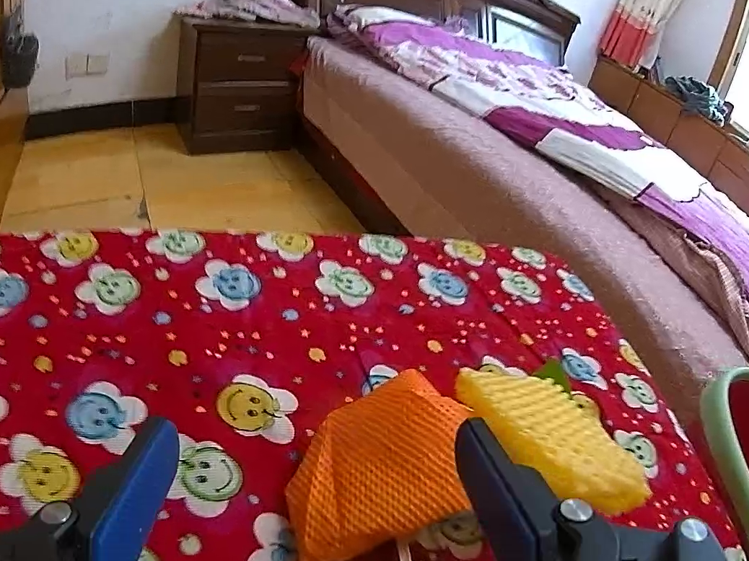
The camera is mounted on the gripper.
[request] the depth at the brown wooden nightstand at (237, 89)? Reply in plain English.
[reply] The brown wooden nightstand at (237, 89) has a depth from the camera of 1.429 meters.
